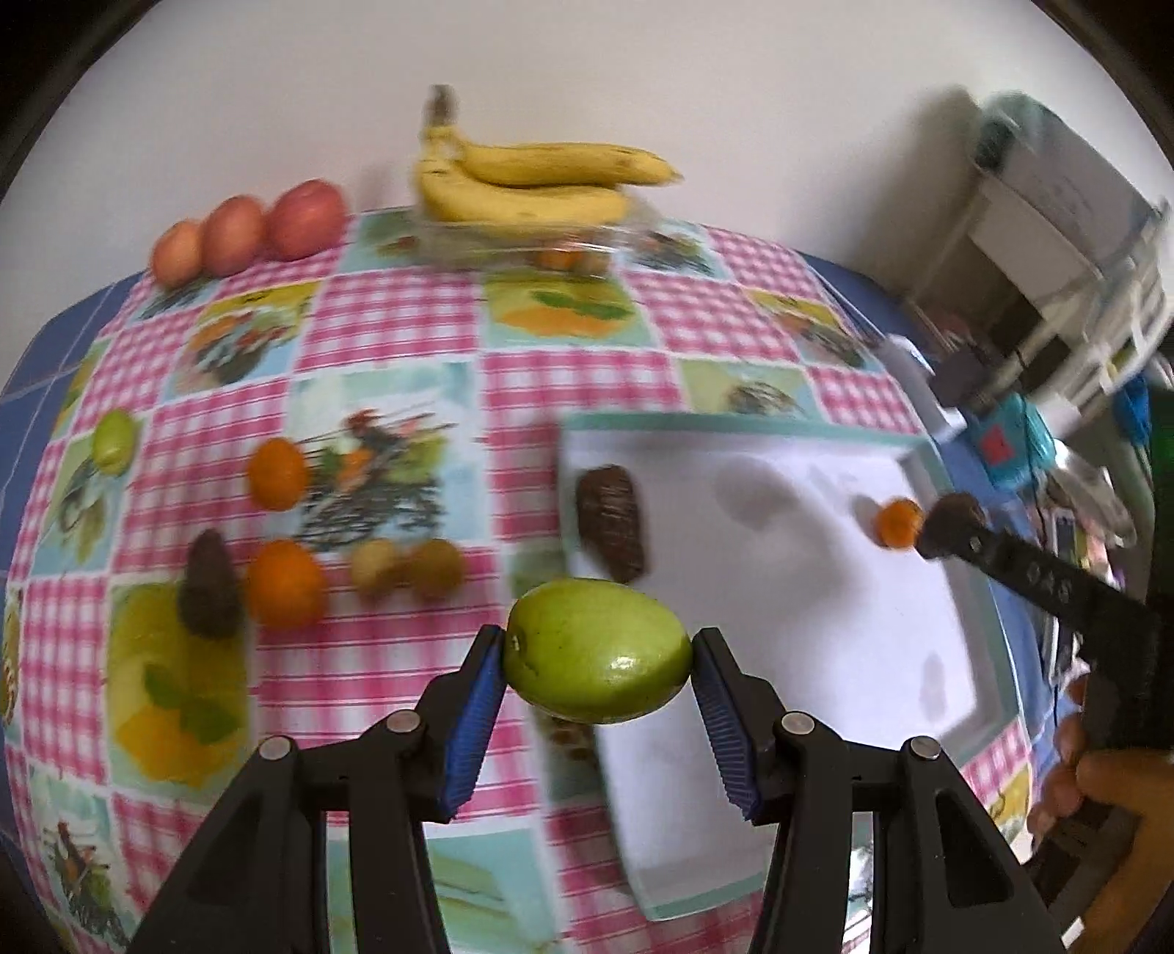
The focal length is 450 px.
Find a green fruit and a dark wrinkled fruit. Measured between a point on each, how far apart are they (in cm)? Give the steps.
Green fruit: pixel (593, 650), depth ≈ 9.8 cm
Dark wrinkled fruit: pixel (609, 525), depth ≈ 20.1 cm
Gap in the image plane ≈ 2.7 cm
Depth gap = 20.1 − 9.8 = 10.3 cm
Straight-line distance = √(gap in the image plane² + depth gap²) = √(2.7² + 10.3²) = 10.6 cm
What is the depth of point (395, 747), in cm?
6.6
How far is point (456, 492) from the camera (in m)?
0.223
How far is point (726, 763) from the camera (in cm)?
7.9
